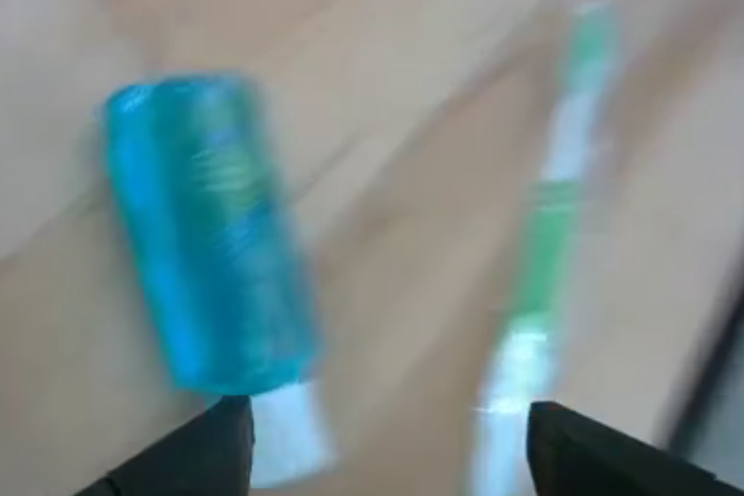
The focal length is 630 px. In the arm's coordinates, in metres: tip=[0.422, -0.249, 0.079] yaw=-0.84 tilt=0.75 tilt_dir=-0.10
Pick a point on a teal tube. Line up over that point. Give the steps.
Teal tube: pixel (210, 233)
Going straight down, the gripper lands at: (291, 420)
Offset right in the picture ≈ -0.021 m
Offset up in the picture ≈ 0.039 m
Picture right, in the arm's axes = (cos(yaw), sin(yaw)) = (cos(-0.84), sin(-0.84)) = (0.667, -0.745)
Picture up, in the arm's axes = (-sin(yaw), cos(yaw)) = (0.745, 0.667)
Move = offset right · picture right + offset up · picture up = -0.021 · (0.667, -0.745) + 0.039 · (0.745, 0.667) = (0.015, 0.042) m
Target = tip + move = (0.422, -0.249) + (0.015, 0.042) = (0.437, -0.207) m
Distance to move = √(0.015² + 0.042²) = 0.045 m
Lined up before the move (within 0.02 m)? 0.045 ≥ 0.02, so no
